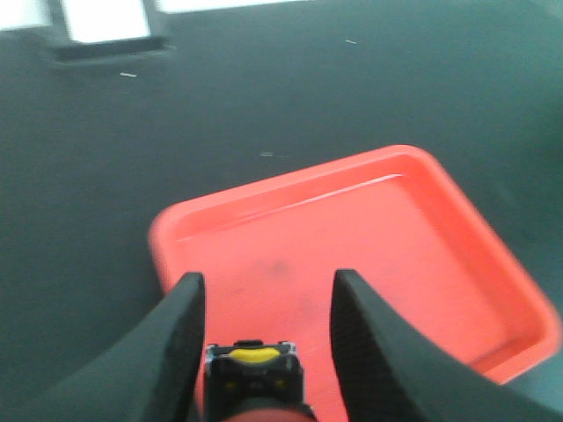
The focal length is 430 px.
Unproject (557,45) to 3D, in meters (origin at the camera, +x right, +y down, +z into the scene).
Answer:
(0.535, -0.275, 0.819)

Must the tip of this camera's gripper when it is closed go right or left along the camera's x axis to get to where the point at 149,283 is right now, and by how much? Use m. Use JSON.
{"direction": "left", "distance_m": 0.118}

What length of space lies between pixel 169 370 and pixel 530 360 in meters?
0.418

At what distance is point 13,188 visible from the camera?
0.462 meters

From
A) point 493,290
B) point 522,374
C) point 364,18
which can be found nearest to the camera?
point 522,374

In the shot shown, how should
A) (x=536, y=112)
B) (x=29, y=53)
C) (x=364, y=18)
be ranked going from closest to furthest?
(x=29, y=53) < (x=536, y=112) < (x=364, y=18)

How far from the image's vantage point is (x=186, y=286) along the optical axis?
10.6cm

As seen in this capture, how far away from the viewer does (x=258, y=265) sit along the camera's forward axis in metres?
0.444

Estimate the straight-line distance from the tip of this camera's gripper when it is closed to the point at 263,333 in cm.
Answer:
30.0

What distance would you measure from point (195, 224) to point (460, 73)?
52.2cm

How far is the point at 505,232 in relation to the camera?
52.2 cm

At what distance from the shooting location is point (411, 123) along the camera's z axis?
0.620m

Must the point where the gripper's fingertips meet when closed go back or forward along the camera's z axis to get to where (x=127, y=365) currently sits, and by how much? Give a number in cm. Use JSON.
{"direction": "back", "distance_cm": 4.8}

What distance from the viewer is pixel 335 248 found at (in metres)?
0.471

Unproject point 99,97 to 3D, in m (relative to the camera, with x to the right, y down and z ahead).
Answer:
(-0.222, -0.122, 0.564)

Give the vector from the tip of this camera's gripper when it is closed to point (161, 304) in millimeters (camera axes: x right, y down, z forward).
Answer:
(-24, -6, -27)

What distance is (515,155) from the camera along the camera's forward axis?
2.001 ft

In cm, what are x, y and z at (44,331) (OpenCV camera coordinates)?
(-19.7, 12.2, 37.9)

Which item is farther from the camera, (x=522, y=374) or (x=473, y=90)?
(x=473, y=90)

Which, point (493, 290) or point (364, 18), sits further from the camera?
point (364, 18)

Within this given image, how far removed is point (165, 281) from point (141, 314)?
3.8 centimetres

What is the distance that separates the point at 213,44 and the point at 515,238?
49.5 cm

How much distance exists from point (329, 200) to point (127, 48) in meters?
0.343

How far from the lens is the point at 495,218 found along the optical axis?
53.4 centimetres

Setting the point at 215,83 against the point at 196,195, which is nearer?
the point at 196,195

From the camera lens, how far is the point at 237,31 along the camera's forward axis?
0.700m

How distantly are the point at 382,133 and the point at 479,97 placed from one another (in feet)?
0.662
